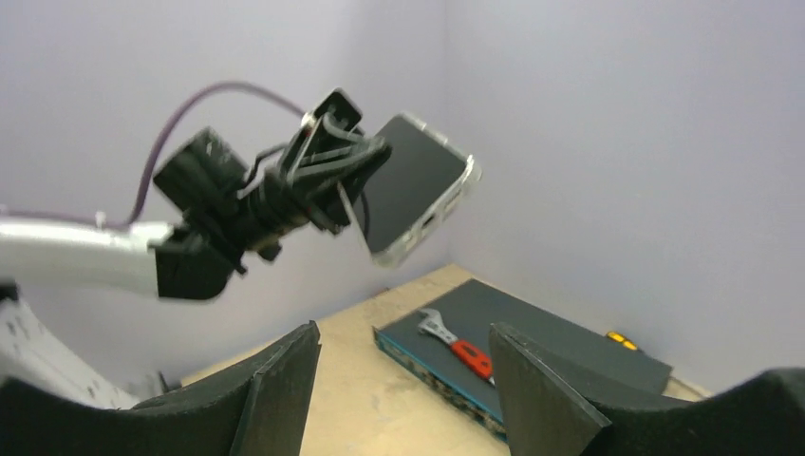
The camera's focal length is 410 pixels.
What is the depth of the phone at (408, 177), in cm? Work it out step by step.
Real size ≈ 7.1 cm
Edge pixels: (361, 232), (444, 137)
Apparent size = √((444 - 361)² + (232 - 137)²) = 126 px
Distance from the camera = focal length × real size / apparent size = 410 × 7.1 / 126 = 23.1 cm
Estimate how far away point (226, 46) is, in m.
0.70
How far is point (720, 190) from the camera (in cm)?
60.2
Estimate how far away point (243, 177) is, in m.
0.38
